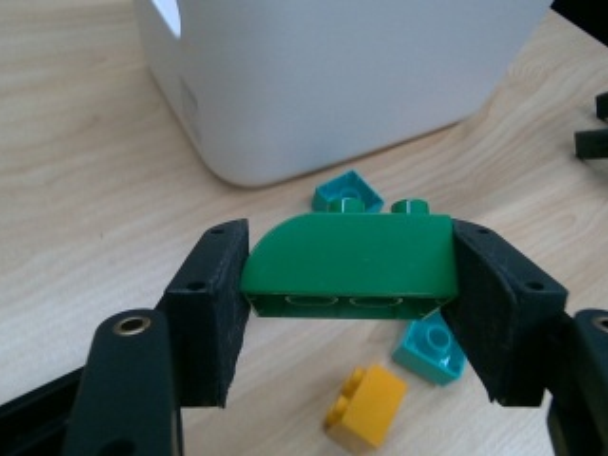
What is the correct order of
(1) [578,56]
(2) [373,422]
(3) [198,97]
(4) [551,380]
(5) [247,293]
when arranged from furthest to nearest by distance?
(1) [578,56]
(3) [198,97]
(2) [373,422]
(5) [247,293]
(4) [551,380]

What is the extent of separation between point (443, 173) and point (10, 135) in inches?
11.82

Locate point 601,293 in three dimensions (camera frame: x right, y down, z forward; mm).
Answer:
(201, 44, 276)

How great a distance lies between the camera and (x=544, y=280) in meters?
0.071

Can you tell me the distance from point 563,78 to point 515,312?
462 mm

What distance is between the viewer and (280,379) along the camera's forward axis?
20.8cm

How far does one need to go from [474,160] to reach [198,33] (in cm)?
23.6

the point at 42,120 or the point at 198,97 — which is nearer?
the point at 198,97

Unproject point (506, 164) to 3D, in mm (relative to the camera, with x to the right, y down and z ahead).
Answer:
(164, -52, 333)

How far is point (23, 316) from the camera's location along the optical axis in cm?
20.2

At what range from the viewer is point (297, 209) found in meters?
0.270

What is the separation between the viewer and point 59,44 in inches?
12.53

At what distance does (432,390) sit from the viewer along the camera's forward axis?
0.218 meters

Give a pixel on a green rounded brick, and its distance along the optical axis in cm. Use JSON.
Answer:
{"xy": [350, 265], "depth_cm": 9.0}

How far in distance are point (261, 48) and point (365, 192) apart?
4.55 inches

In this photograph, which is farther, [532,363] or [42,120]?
[42,120]

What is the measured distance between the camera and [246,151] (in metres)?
0.232

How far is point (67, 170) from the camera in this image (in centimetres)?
25.5
